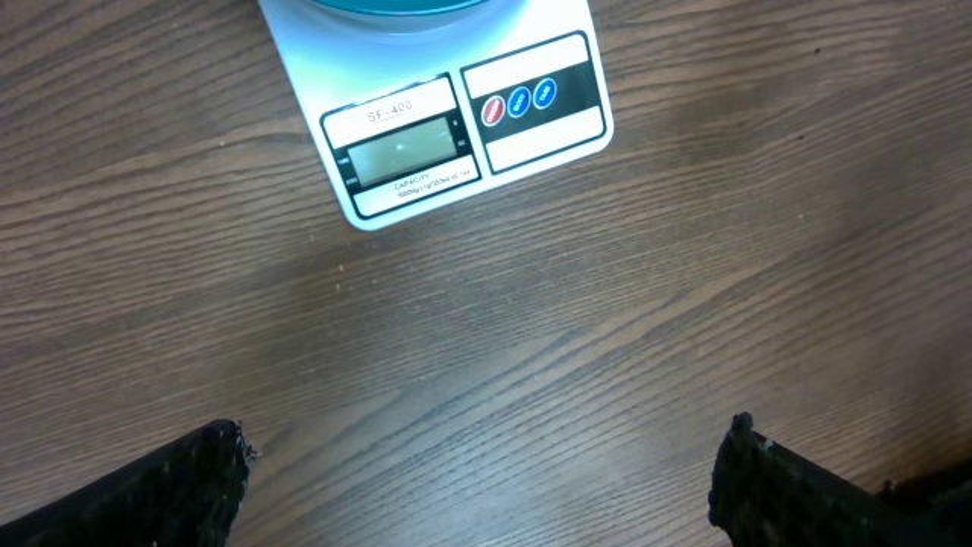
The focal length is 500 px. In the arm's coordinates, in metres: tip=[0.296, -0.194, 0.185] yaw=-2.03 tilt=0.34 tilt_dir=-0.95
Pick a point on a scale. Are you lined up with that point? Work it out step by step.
Scale: pixel (450, 88)
Spot straight below the gripper: (429, 280)
Error right in the picture ~ 0.009 m
Error up in the picture ~ 0.101 m
Picture right, in the arm's axes = (cos(yaw), sin(yaw)) = (cos(-2.03), sin(-2.03)) = (-0.443, -0.896)
Picture up, in the arm's axes = (-sin(yaw), cos(yaw)) = (0.896, -0.443)
Move = error right * picture right + error up * picture up = 0.009 * (-0.443, -0.896) + 0.101 * (0.896, -0.443) = (0.087, -0.053) m
Target = tip + move = (0.296, -0.194) + (0.087, -0.053) = (0.383, -0.247) m
Distance to move = sqrt(0.087**2 + (-0.053)**2) = 0.102 m
Lined up (within 0.02 m)? 0.102 >= 0.02, so no
